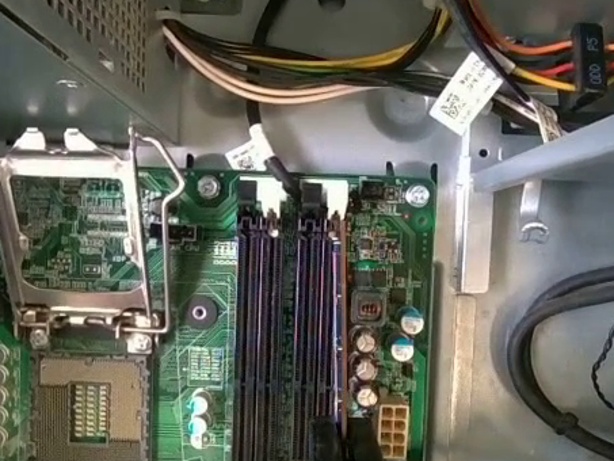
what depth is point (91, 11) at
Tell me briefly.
I'd say 118 mm.
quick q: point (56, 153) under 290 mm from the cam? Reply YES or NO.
YES
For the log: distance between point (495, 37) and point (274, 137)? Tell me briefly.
It comes to 80 mm.
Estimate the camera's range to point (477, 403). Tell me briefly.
Looks like 200 mm.
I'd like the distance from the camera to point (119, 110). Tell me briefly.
It's 144 mm away.
